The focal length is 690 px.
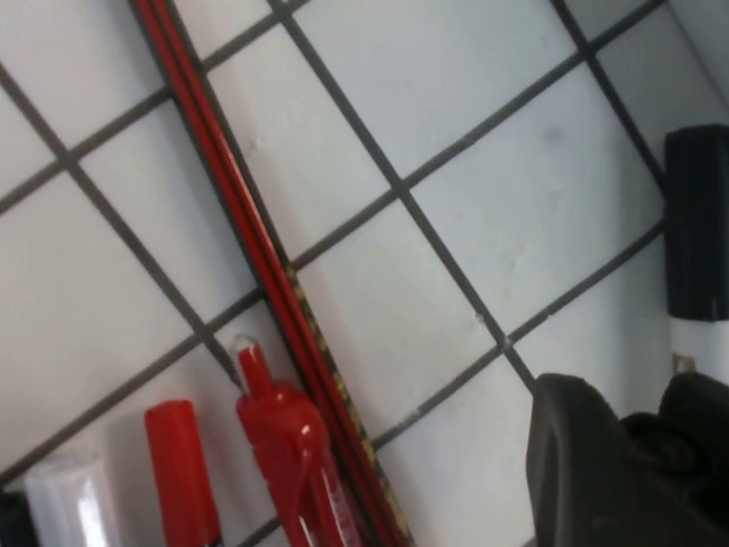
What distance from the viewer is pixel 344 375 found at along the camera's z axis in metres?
0.14

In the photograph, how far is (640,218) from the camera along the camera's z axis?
150mm

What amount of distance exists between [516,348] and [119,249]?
0.08 metres

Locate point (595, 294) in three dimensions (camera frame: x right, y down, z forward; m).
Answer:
(0.049, 0.004, 0.149)

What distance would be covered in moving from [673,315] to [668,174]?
29mm

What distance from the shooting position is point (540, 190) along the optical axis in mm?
145

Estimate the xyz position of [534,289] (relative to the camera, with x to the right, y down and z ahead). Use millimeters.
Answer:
(36, 3, 147)

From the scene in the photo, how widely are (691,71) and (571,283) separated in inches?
2.00

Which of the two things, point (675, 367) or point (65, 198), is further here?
point (675, 367)

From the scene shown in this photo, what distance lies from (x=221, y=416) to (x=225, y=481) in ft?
0.04

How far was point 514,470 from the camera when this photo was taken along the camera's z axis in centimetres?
14.9

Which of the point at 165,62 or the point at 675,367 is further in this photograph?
the point at 675,367

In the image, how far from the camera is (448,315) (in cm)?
14.3

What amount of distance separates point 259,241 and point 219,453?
0.04m

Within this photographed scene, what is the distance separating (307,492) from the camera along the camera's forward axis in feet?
0.42

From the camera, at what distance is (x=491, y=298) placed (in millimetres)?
145

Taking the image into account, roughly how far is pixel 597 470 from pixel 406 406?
65 mm

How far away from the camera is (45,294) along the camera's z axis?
0.419ft

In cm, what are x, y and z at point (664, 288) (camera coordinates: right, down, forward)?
(6.5, 0.3, 15.1)

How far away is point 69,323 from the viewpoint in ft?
0.42
